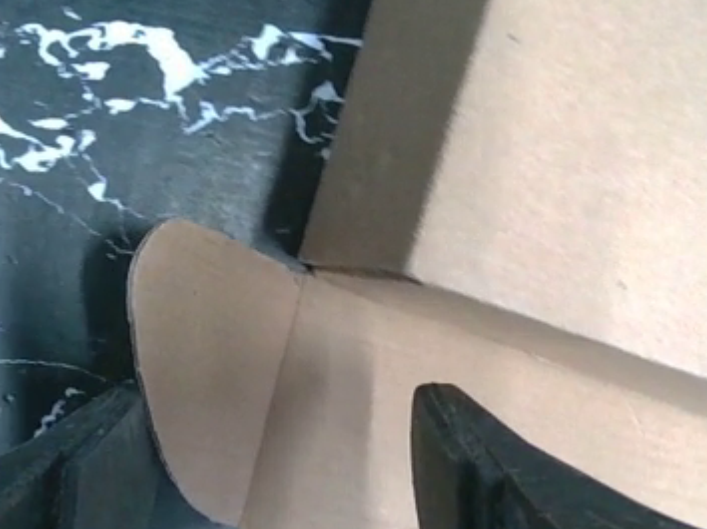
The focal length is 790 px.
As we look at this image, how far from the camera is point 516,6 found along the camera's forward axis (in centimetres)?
12.2

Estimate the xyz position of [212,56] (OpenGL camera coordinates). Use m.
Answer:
(-0.030, 0.044, -0.169)

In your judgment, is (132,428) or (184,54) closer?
(132,428)

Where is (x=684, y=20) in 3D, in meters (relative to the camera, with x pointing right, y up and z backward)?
(0.054, 0.040, -0.132)

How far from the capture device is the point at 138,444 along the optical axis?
131mm

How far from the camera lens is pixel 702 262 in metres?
0.14

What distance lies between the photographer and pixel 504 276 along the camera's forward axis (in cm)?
12.4

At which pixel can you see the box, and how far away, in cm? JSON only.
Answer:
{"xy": [682, 124], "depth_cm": 13.3}

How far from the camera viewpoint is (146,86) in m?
0.16

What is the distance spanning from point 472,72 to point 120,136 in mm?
78

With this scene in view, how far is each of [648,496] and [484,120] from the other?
0.13 meters

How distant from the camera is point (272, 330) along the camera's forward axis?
171 mm

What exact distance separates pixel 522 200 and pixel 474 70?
0.069 ft

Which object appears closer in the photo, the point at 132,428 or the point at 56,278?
the point at 132,428

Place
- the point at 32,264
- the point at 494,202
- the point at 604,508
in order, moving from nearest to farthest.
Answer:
the point at 604,508, the point at 494,202, the point at 32,264

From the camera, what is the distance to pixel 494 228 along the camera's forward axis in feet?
0.40

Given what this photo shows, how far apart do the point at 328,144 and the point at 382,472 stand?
76mm

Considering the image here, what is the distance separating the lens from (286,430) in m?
0.17
